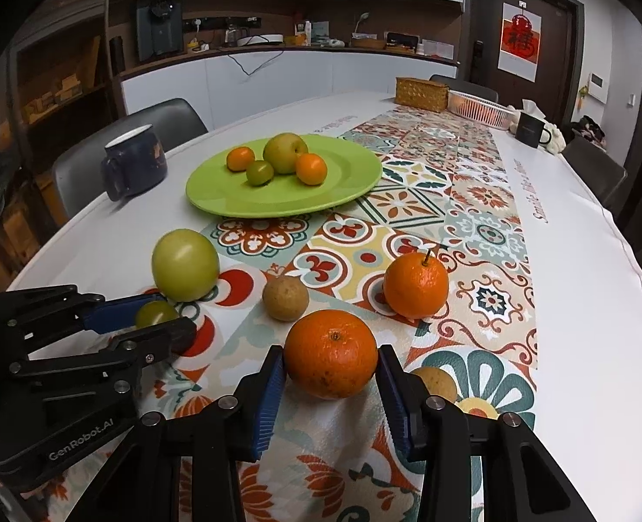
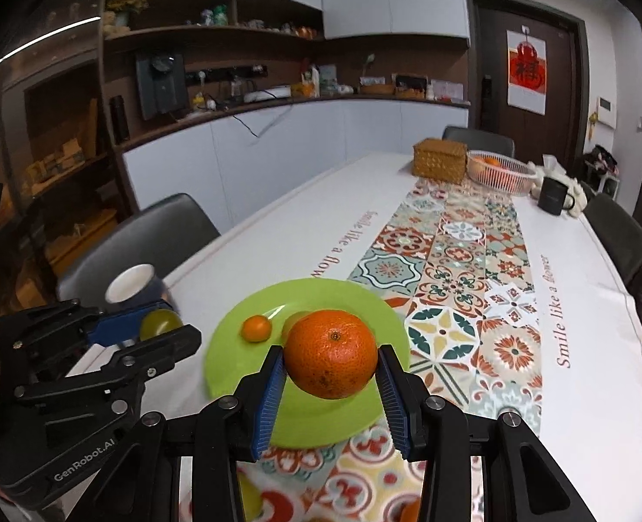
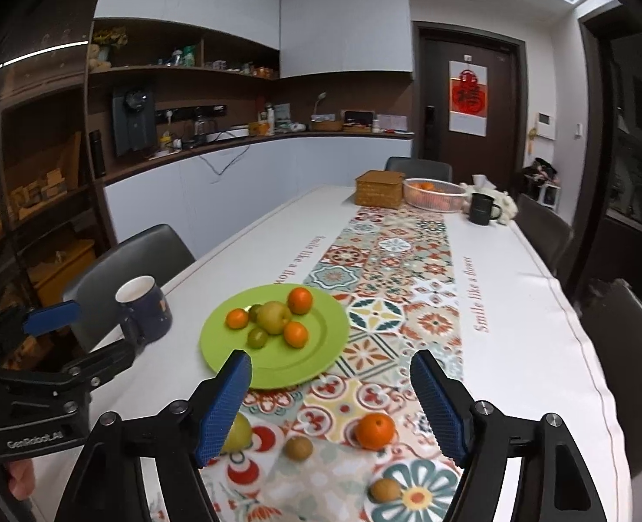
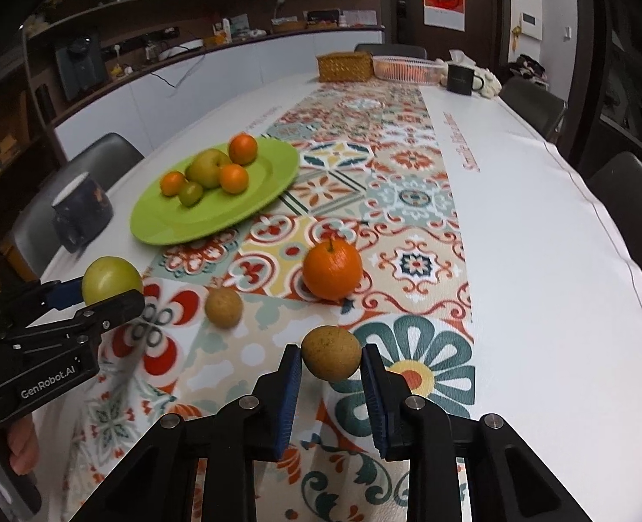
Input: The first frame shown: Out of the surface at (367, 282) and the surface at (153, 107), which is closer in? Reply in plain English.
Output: Of the surface at (367, 282) and the surface at (153, 107), the shallower in depth is the surface at (367, 282).
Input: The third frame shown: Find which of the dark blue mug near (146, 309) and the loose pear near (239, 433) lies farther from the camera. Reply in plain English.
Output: Comparing how far the dark blue mug near (146, 309) and the loose pear near (239, 433) are from the camera, the farther is the dark blue mug.
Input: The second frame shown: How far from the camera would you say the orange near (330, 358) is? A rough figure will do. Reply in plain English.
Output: The camera is separated from the orange near (330, 358) by 102mm.
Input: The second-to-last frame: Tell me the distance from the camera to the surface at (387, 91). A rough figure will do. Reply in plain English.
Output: The estimated depth of the surface at (387, 91) from the camera is 1804mm.
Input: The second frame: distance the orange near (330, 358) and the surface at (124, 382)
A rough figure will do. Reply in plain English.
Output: Between the orange near (330, 358) and the surface at (124, 382), the distance is 87mm.
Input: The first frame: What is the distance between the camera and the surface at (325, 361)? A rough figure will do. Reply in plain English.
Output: The camera's distance to the surface at (325, 361) comes out to 100mm.
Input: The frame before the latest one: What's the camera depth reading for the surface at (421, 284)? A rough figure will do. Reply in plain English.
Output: The camera sees the surface at (421, 284) at a depth of 492mm.
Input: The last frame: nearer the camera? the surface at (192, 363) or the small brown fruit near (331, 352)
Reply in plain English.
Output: Comparing the surface at (192, 363) and the small brown fruit near (331, 352), the smaller distance from the camera belongs to the small brown fruit near (331, 352).
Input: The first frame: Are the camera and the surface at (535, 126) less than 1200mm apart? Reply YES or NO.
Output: YES.
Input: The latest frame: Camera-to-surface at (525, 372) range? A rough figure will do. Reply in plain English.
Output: The estimated depth of the surface at (525, 372) from the camera is 127mm.
